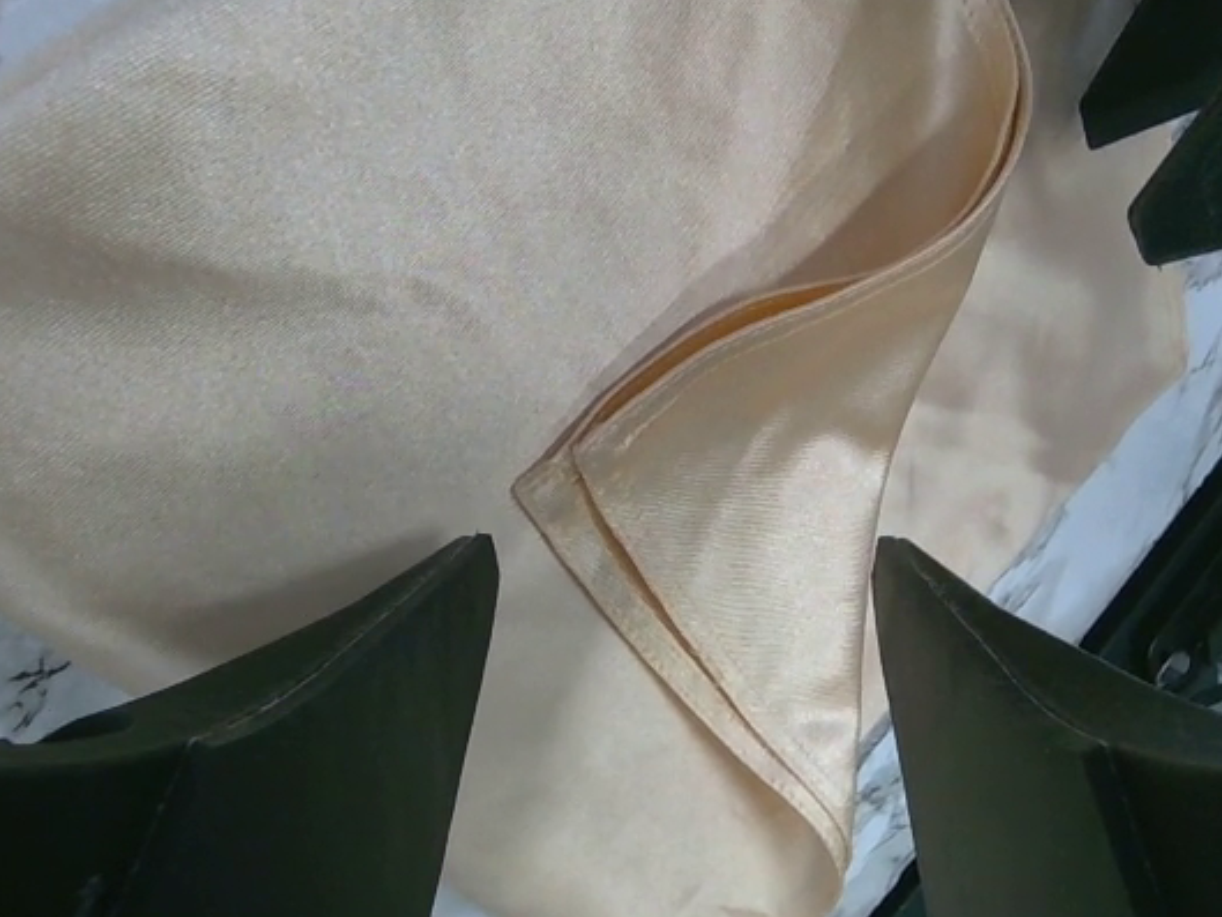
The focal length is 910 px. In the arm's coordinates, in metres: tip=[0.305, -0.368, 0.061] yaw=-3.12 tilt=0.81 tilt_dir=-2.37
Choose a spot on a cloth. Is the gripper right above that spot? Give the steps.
Cloth: at (541, 213)
Going straight down, the gripper lands at: (564, 483)
Gap right in the picture ≈ -0.002 m
Gap up in the picture ≈ 0.053 m
Picture right, in the arm's axes = (cos(yaw), sin(yaw)) = (cos(-3.12), sin(-3.12)) = (-1.000, -0.022)
Picture up, in the arm's axes = (-sin(yaw), cos(yaw)) = (0.022, -1.000)
Move = gap right × picture right + gap up × picture up = -0.002 × (-1.000, -0.022) + 0.053 × (0.022, -1.000) = (0.003, -0.053) m
Goal = tip + move = (0.305, -0.368) + (0.003, -0.053) = (0.308, -0.421) m
Length of the move = √(0.003² + (-0.053)²) = 0.053 m
Lined up (within 0.02 m)? 0.053 ≥ 0.02, so no
